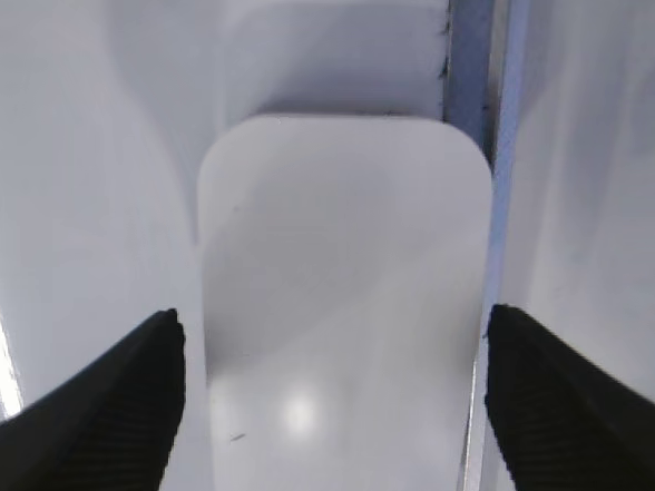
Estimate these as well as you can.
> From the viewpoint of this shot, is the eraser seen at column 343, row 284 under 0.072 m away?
no
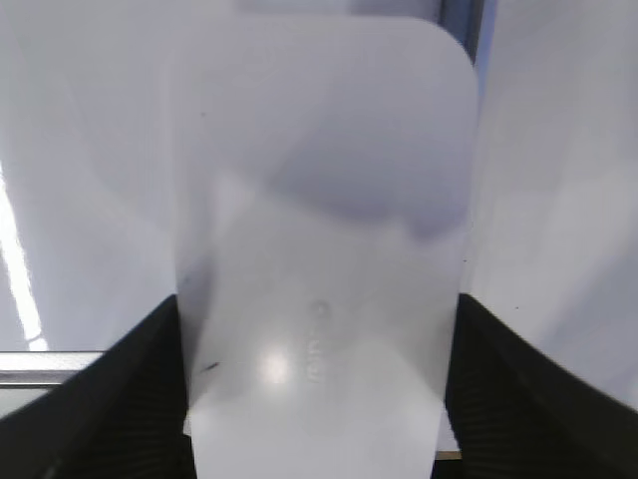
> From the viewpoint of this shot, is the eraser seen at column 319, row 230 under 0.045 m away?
no
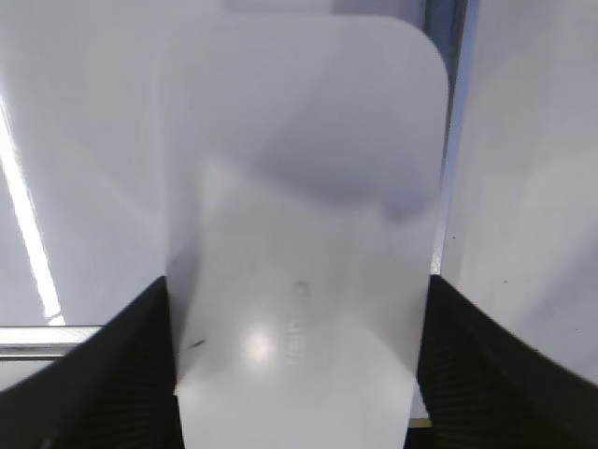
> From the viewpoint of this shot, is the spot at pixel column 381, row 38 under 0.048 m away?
no
